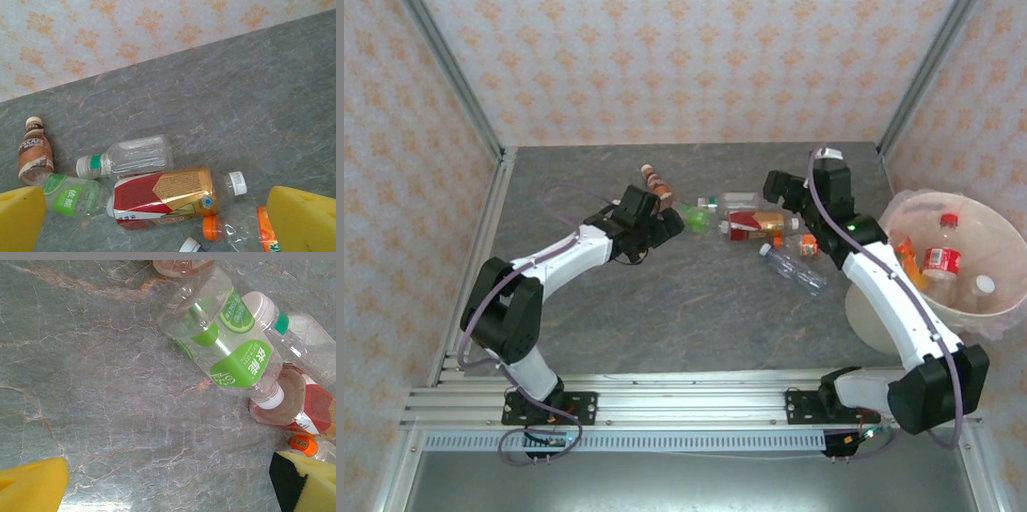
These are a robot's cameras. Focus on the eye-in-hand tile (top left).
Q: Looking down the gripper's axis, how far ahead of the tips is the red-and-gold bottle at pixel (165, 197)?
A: 14.5 cm
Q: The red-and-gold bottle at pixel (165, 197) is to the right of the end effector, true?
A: yes
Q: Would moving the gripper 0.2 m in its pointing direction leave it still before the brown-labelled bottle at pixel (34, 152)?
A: yes
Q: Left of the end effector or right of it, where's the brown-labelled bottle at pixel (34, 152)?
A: left
